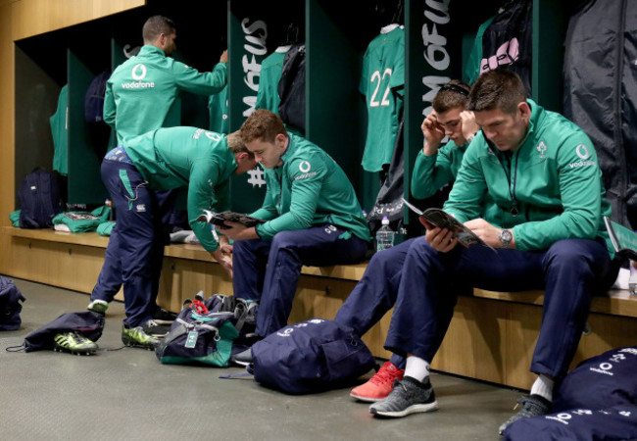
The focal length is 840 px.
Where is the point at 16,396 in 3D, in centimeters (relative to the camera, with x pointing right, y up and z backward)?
(-104, -60, -289)

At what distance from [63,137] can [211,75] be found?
90.2 inches

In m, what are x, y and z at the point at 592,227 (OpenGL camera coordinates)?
(0.81, -0.02, -2.50)

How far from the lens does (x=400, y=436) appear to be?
7.89 feet

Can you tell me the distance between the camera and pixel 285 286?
3.35m

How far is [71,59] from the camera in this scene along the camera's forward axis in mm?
6207

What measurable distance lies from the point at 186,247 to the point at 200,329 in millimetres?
1416

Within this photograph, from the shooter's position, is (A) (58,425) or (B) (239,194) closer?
(A) (58,425)

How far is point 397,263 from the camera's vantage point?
9.84 ft

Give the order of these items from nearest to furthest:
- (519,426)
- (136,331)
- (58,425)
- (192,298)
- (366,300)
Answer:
(519,426) < (58,425) < (366,300) < (136,331) < (192,298)

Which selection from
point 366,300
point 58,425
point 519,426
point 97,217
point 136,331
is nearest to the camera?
point 519,426

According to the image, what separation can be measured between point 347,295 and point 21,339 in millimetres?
1570

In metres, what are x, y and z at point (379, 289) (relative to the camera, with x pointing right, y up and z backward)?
(0.22, -0.25, -3.01)

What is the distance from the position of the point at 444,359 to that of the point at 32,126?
478 centimetres

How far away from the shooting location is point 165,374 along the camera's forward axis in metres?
3.24

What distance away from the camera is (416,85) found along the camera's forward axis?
12.1ft

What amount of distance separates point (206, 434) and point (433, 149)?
1506 mm

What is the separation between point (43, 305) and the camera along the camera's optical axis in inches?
200

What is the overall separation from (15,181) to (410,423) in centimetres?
514

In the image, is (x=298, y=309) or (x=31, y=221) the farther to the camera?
(x=31, y=221)

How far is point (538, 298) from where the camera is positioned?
278 cm

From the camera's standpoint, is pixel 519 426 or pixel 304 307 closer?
pixel 519 426

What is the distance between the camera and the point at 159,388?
3.01 meters
